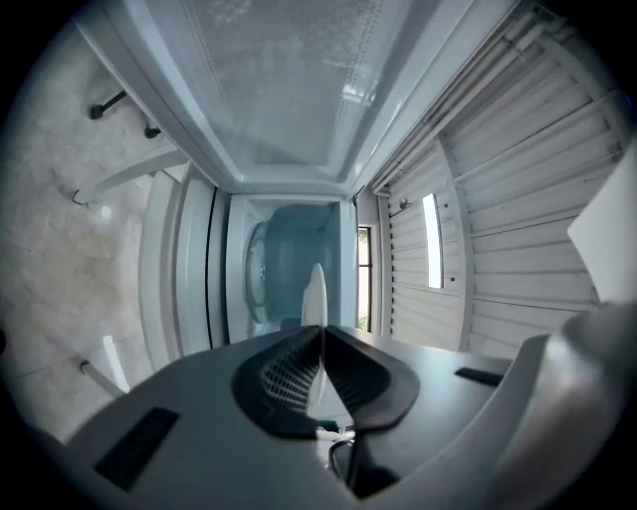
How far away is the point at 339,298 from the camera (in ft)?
0.76

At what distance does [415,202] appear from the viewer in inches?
92.48

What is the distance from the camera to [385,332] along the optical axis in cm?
293.0

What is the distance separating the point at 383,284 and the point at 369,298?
1.647 ft

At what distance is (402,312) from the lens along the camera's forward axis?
2.63 m

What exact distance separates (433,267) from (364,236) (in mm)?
1991

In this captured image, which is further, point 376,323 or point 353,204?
point 376,323

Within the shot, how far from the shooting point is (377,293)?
3128mm

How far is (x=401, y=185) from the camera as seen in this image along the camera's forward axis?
2697 mm

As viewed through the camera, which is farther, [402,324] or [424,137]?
[402,324]

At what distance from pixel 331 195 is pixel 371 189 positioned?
140.03 inches

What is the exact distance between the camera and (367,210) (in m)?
3.30

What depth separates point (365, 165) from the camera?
0.18 meters

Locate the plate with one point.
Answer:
[314, 295]

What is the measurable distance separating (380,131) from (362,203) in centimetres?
344.5

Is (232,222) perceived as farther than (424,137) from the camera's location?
No

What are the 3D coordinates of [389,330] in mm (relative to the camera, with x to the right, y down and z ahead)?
(1537, 1742, 2945)

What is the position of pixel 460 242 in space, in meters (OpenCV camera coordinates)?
(1.585, -0.107, 1.337)
